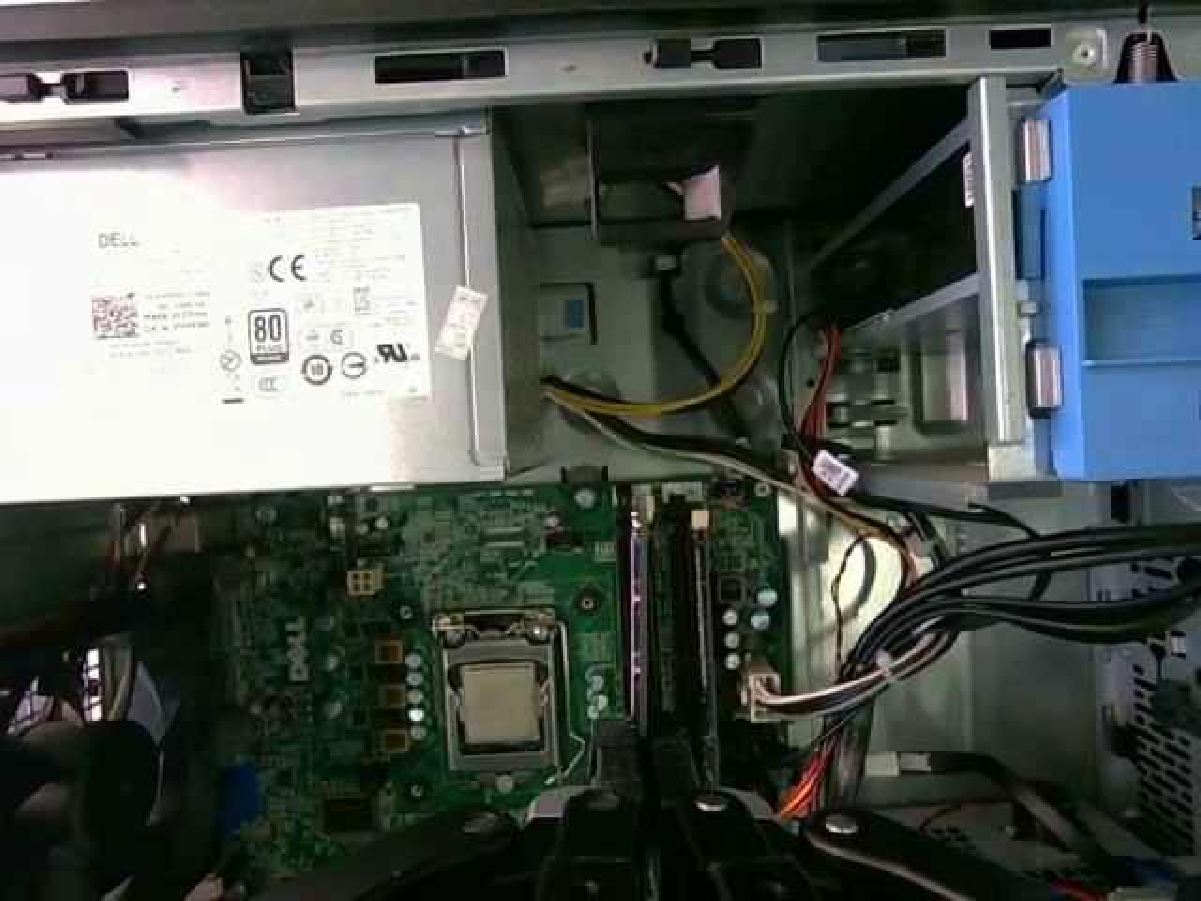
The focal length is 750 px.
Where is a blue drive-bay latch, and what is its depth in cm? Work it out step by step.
Pixel: (1119, 196)
Edges: (1111, 87), (1111, 479)
Span in the image = 479 - 87 = 392 px
Real span ≈ 8.0 cm
Distance = focal length * real span / span in the image = 750 * 8.0 / 392 = 15.3 cm
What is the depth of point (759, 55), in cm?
15.3
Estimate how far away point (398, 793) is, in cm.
30.6
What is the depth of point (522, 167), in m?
0.202
